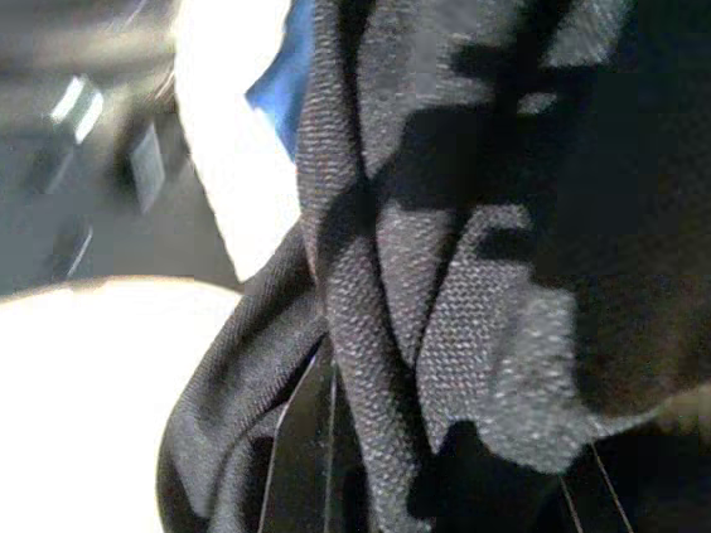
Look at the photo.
1. In this picture, how far from the camera is the spot at pixel (160, 227) in m? Number only.
0.214
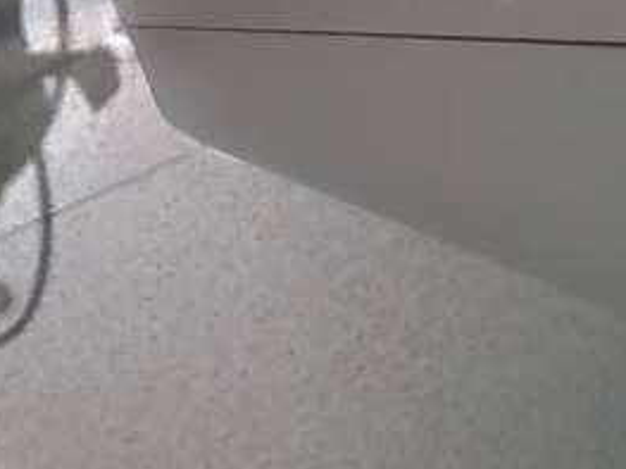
2. In this picture, how far from the camera is the spot at pixel (58, 70) in m? Number only.
0.587
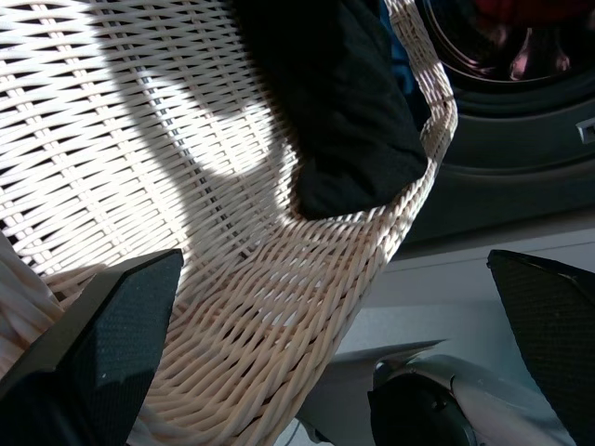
3. In this picture, how far from the camera is the washing machine @ (520, 140) in m? Number only.
0.407
